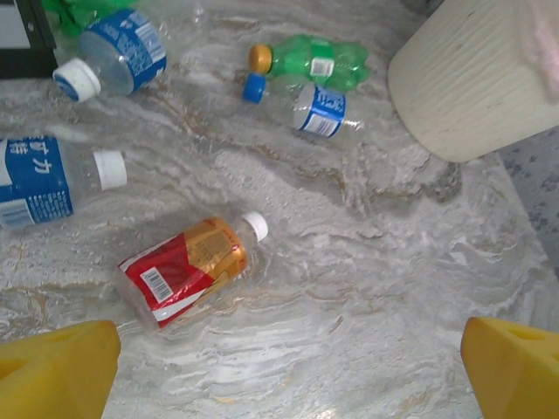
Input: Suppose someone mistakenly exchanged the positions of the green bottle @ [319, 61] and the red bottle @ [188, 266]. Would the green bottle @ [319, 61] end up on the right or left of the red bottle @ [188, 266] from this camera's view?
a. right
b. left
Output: b.
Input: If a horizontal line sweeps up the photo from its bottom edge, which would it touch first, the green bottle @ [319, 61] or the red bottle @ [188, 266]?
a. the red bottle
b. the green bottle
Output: a.
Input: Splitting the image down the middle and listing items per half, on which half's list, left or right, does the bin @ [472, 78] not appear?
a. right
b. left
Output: b.
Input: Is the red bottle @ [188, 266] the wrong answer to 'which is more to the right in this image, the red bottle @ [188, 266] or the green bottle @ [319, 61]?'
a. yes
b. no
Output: a.
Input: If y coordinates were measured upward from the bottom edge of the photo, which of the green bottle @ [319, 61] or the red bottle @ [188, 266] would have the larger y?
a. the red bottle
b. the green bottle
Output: b.
